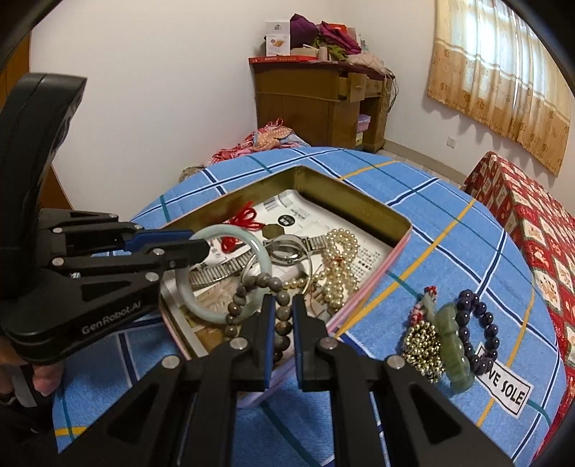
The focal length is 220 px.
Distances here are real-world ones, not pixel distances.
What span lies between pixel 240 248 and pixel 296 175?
11.1 centimetres

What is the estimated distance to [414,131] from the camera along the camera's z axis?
1.59 m

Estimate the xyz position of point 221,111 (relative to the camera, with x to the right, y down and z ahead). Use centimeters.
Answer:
(-33.8, -77.3, 107.5)

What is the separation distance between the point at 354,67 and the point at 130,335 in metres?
1.30

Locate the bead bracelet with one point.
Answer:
(251,298)

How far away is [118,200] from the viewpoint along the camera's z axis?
871 mm

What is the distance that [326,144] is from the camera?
1.12 metres

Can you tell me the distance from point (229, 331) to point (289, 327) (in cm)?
5.2

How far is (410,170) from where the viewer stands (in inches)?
12.64

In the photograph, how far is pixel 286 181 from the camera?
9.84 inches

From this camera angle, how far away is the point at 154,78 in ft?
2.21

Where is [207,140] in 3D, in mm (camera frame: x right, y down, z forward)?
(-420, -602, 1114)

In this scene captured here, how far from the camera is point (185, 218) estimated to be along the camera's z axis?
0.18m

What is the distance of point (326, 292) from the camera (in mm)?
172

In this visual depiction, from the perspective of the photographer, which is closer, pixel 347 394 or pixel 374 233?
pixel 347 394

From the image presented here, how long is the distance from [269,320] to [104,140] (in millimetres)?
1087

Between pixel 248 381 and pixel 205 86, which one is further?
pixel 205 86
